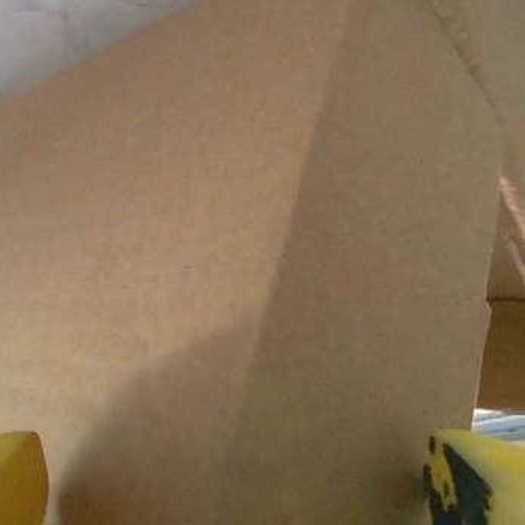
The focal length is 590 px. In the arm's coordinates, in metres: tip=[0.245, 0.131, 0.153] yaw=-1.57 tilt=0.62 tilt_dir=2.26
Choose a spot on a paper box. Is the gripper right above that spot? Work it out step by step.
Paper box: pixel (197, 259)
Going straight down, the gripper lands at: (461, 39)
Error right in the picture ≈ -0.019 m
Error up in the picture ≈ 0.014 m, after correcting for the viewing angle (in raw pixels, the point is below the landing spot)
Picture right, in the arm's axes = (cos(yaw), sin(yaw)) = (cos(-1.57), sin(-1.57)) = (0.001, -1.000)
Picture up, in the arm's axes = (-sin(yaw), cos(yaw)) = (1.000, 0.001)
Move = error right × picture right + error up × picture up = -0.019 × (0.001, -1.000) + 0.014 × (1.000, 0.001) = (0.014, 0.019) m
New position = tip + move = (0.245, 0.131) + (0.014, 0.019) = (0.259, 0.150) m
Distance to move = √(0.014² + 0.019²) = 0.024 m
Lined up (within 0.02 m)? 0.024 ≥ 0.02, so no
